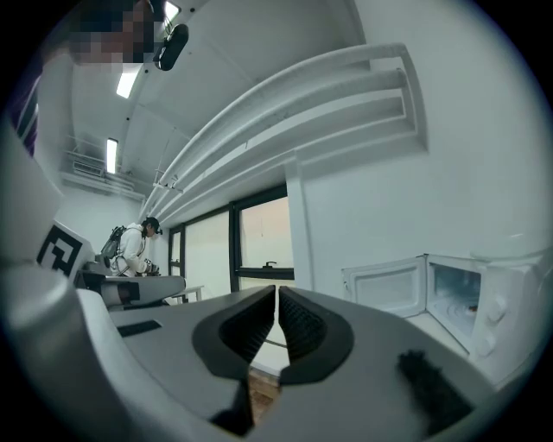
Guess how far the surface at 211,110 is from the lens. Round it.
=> 1.56 metres
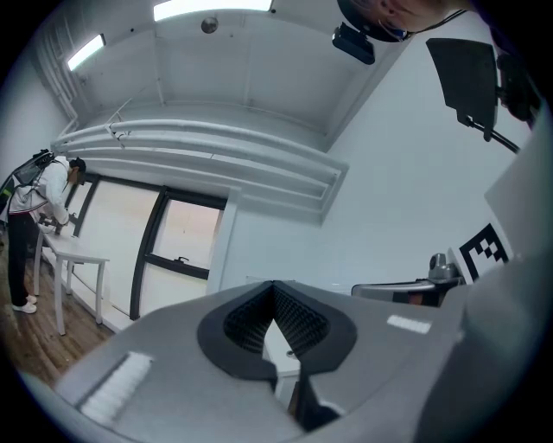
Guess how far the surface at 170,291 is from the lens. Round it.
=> 1.02 metres
